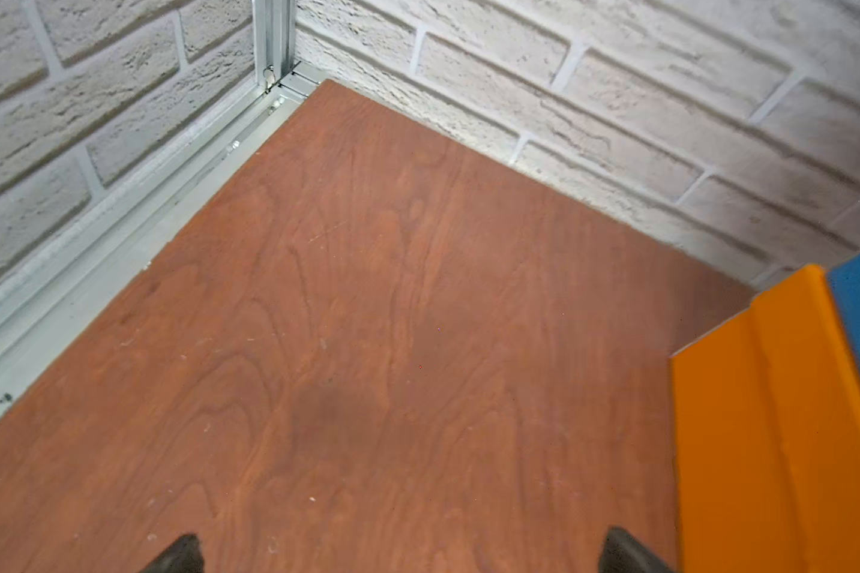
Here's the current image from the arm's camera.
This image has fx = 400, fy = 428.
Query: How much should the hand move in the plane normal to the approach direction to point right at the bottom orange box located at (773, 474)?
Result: Right by 8.2 inches, down by 3.6 inches.
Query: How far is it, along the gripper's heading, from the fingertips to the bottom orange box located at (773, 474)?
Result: Roughly 4.1 inches.
